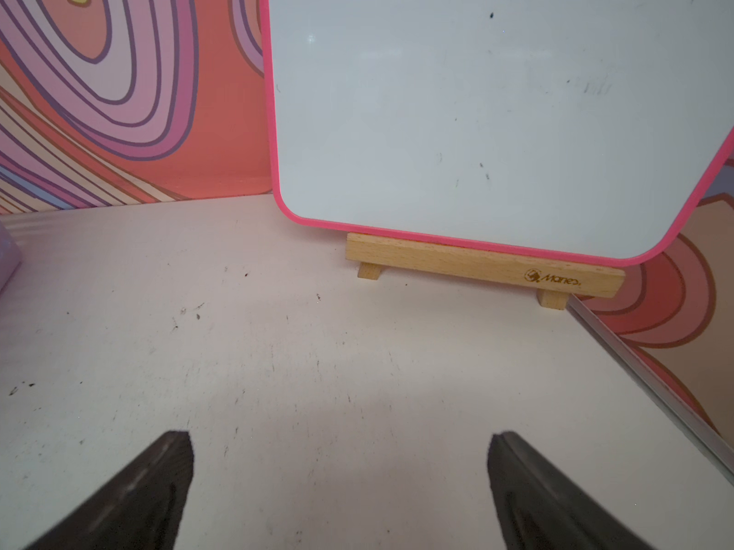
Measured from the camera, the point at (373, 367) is 220 mm away.
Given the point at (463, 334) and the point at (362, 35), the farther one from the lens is the point at (463, 334).
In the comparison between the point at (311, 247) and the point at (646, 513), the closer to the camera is the point at (646, 513).
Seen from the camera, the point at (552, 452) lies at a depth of 190 mm.
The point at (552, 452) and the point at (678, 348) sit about 146 mm from each other.
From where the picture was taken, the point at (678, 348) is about 248 mm away.
